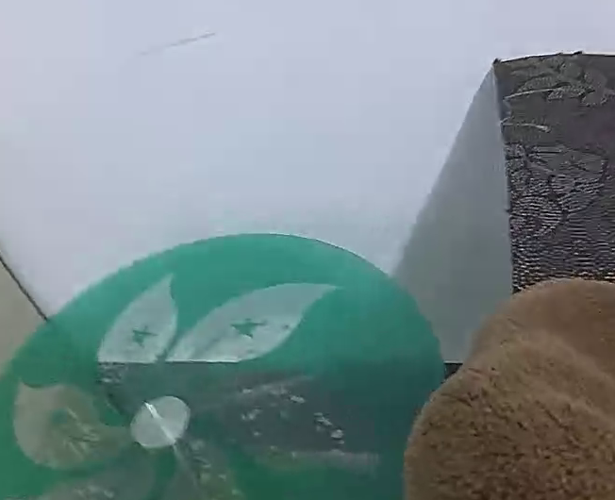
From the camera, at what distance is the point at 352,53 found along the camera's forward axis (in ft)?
1.480

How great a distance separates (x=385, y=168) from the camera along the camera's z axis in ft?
1.737

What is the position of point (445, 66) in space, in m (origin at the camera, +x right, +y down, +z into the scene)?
(0.110, -0.150, 0.446)

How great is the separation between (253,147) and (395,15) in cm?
18.5

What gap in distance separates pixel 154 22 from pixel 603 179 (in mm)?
367

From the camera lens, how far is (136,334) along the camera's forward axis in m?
0.527

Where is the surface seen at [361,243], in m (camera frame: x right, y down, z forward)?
(0.055, -0.007, 0.596)

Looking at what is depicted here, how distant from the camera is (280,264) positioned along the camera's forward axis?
532 millimetres

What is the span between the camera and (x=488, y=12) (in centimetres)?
40.6

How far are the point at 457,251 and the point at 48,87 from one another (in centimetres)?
43.8

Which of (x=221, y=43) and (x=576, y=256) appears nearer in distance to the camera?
(x=576, y=256)

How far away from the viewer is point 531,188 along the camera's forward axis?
0.944 ft

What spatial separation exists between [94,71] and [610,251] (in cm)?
45.2

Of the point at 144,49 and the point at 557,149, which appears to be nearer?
the point at 557,149

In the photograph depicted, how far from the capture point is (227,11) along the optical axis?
0.443 meters

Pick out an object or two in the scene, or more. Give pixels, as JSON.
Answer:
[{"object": "green glass table", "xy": [204, 470]}]

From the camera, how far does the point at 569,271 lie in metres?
0.232
